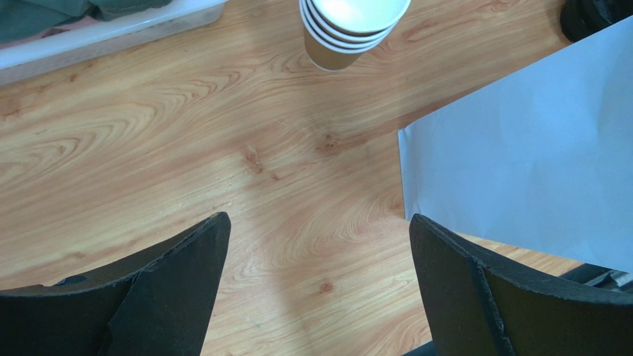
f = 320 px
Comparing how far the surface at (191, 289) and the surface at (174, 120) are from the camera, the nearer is the surface at (191, 289).
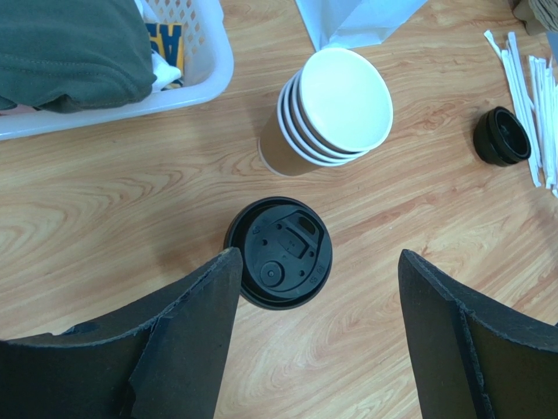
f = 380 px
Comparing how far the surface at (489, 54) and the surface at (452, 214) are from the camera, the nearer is the surface at (452, 214).
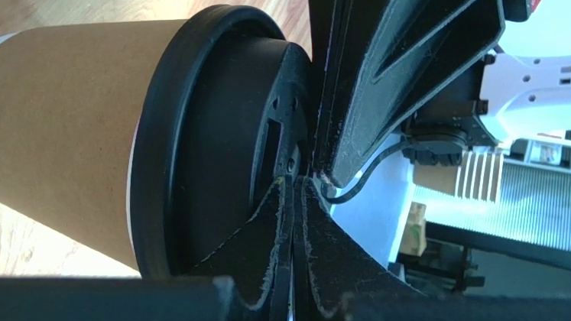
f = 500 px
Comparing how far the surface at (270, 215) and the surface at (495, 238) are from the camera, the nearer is the surface at (270, 215).
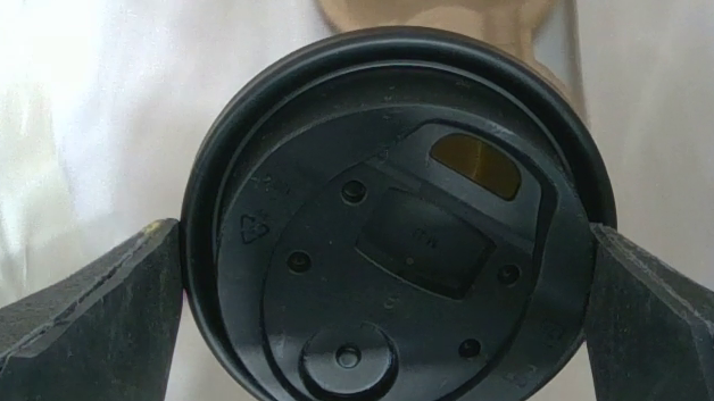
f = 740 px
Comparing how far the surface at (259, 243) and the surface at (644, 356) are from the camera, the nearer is the surface at (644, 356).
